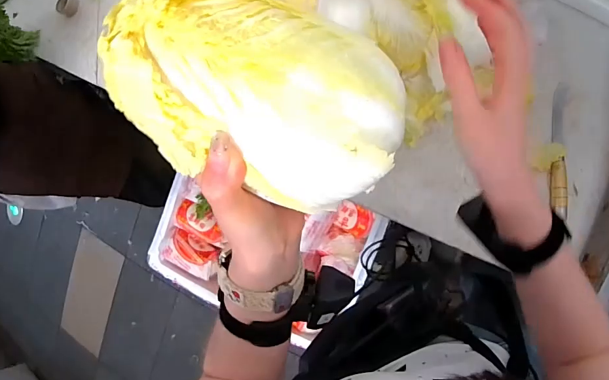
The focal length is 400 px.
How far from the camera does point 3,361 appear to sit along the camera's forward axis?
1.931m

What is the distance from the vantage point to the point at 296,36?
161 millimetres

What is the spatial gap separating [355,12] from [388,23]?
4.8 cm

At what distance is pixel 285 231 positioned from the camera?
0.794ft

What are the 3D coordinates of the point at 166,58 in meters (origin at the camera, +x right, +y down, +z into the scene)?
(-0.056, -0.053, 0.151)

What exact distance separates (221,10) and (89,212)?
1882 millimetres

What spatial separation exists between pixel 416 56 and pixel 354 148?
0.397m

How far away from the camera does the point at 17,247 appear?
1904 mm

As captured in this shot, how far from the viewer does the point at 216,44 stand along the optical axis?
148 mm

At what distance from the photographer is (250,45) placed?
152mm

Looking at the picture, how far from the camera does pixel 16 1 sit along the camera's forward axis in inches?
31.28

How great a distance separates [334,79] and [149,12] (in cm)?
8.3

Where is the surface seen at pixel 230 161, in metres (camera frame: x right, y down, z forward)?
(-0.032, -0.012, 0.171)

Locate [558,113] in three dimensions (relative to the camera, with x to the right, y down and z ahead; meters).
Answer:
(0.380, -0.107, 0.507)

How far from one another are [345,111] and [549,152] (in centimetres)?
46.6

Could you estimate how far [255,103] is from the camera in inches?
6.25

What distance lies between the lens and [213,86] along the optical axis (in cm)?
15.6
